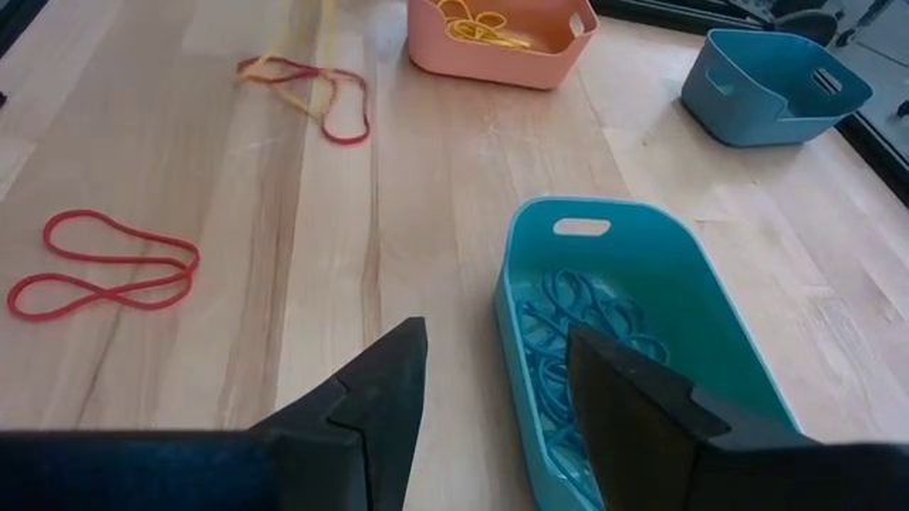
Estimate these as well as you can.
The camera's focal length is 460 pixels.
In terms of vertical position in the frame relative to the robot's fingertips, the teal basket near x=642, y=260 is further up.
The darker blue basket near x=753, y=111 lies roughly 39.1 cm from the fingertips.
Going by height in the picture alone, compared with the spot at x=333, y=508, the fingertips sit higher.
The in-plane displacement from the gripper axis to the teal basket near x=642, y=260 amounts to 9.5 cm to the right and 3.6 cm down.
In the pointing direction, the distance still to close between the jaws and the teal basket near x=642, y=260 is 14.7 cm.
